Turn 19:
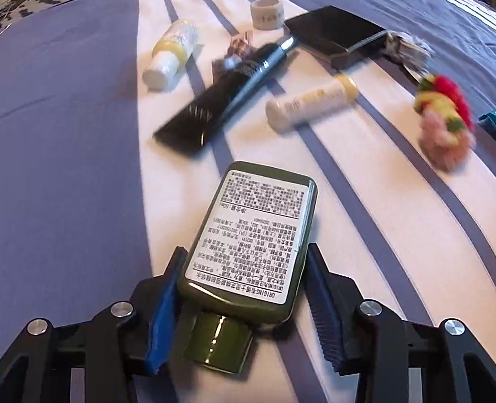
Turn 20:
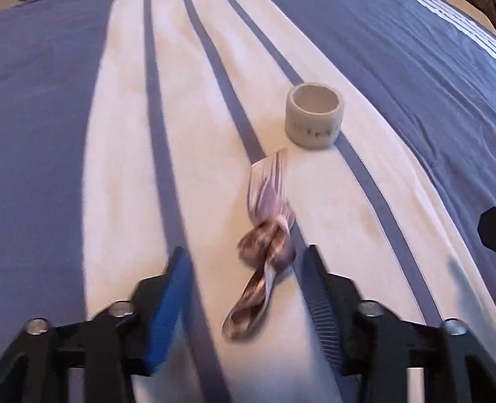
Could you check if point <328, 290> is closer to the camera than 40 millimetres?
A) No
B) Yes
A
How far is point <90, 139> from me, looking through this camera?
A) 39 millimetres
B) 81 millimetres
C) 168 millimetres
C
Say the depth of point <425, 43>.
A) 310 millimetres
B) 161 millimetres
A
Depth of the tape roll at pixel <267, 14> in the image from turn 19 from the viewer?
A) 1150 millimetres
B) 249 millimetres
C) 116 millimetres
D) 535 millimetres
B
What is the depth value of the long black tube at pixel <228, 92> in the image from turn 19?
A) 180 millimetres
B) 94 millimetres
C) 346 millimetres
A
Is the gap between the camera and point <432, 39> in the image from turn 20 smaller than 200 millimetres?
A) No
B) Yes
A
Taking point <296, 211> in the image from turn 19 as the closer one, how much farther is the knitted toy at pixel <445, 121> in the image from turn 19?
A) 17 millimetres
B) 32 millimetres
B
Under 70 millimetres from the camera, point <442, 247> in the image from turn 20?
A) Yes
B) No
B
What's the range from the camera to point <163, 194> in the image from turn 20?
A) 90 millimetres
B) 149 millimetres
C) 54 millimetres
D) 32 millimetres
B
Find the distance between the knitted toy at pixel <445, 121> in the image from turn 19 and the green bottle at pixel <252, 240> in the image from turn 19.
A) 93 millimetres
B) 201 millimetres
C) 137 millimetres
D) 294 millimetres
C
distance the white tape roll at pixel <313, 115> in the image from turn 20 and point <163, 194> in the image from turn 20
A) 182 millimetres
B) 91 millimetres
B
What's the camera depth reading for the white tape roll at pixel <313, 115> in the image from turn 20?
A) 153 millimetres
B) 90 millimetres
A
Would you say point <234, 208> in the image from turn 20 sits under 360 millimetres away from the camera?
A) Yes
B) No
A
